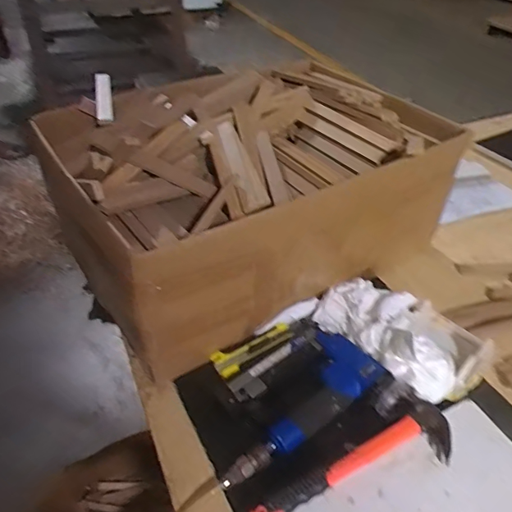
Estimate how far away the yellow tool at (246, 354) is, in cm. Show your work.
Opposite edges: (215, 369), (290, 324)
Physical span across the view ≈ 12.0 cm
Span in pixels = √((290 − 215)² + (369 − 324)²) = 87 px
Focal length ≈ 460 px
Depth = focal length × physical span / span in pixels = 460 × 12.0 / 87 = 63.4 cm
